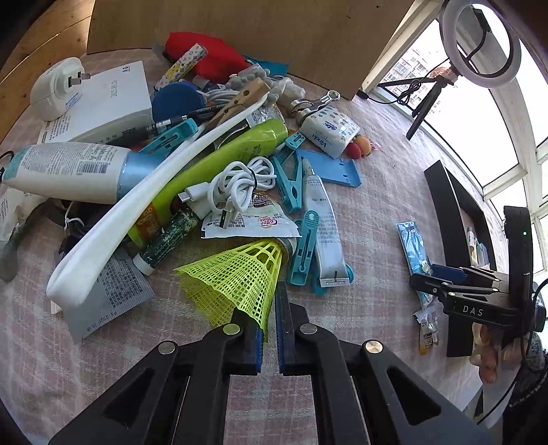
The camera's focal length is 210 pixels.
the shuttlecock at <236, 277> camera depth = 102 millimetres.
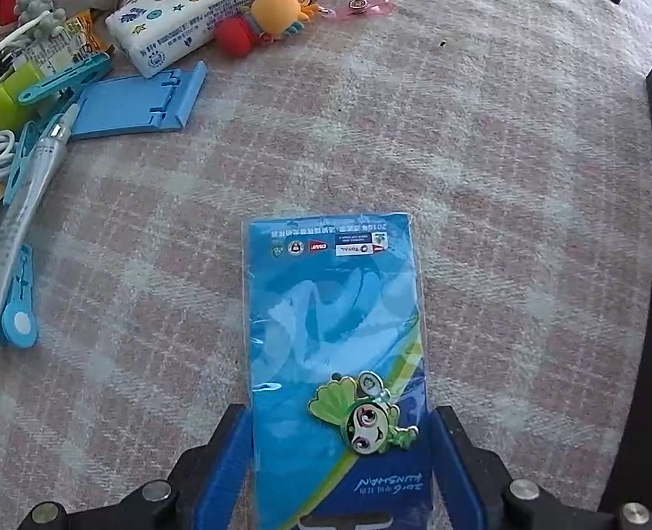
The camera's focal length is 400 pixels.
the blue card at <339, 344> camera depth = 118 millimetres.
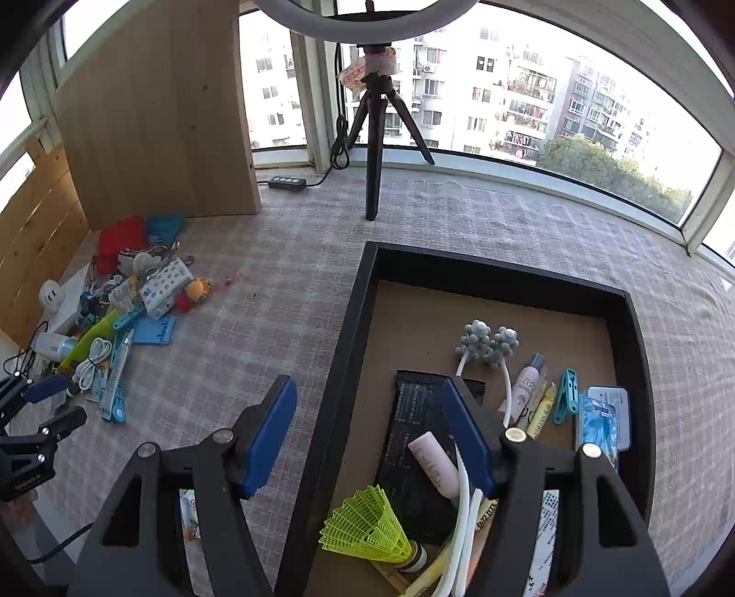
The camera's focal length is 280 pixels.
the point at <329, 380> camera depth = 195 millimetres.
